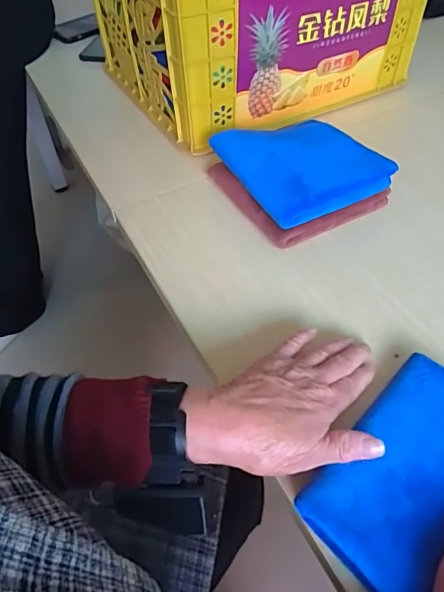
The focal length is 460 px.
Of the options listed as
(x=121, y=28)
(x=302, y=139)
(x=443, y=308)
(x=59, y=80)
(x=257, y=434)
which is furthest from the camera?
(x=59, y=80)

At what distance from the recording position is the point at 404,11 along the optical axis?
2.283ft

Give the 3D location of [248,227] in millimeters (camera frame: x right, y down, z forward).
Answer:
(32, -85, 543)

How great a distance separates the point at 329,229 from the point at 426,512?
31.6 centimetres

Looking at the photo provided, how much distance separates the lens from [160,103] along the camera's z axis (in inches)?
27.89

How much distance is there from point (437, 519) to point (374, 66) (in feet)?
2.294

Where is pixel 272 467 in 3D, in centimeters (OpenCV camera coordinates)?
(3.6, 11.5, 33.7)

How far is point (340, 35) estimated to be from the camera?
0.653 metres

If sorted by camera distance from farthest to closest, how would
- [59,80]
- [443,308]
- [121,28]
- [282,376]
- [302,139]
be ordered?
[59,80]
[121,28]
[302,139]
[443,308]
[282,376]

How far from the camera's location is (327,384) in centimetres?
38.1

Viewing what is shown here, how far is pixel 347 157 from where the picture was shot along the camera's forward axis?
54.4cm

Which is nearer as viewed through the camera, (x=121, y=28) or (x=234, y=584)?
(x=121, y=28)

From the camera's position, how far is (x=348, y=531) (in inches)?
12.90

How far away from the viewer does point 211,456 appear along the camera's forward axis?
331 mm

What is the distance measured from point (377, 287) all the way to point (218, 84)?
0.354 meters

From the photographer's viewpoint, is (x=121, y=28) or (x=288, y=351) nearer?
(x=288, y=351)

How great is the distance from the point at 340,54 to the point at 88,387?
0.629 m

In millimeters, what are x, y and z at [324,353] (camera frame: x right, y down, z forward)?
(89, 47, 404)

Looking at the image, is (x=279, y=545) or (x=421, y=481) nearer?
(x=421, y=481)

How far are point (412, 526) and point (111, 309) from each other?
127.9 cm

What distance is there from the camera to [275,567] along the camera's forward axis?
3.609 ft

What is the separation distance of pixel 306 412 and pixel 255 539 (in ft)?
2.979

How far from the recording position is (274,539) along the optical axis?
1.126 m
